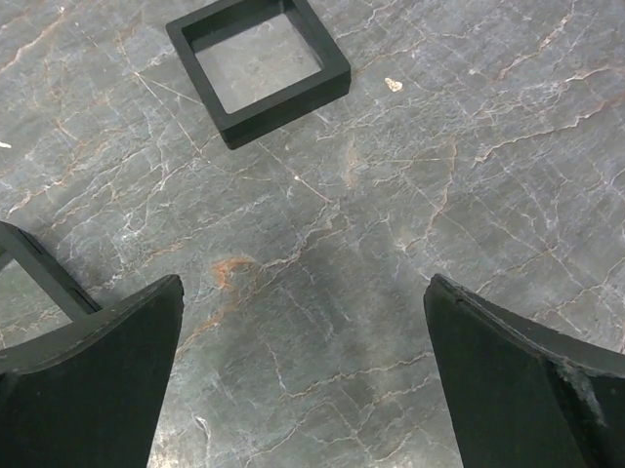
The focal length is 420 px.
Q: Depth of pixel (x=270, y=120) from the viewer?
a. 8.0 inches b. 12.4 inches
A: a. 8.0 inches
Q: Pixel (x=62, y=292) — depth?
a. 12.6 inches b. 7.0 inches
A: b. 7.0 inches
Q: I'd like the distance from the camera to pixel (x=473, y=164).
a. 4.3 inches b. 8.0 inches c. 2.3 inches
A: b. 8.0 inches
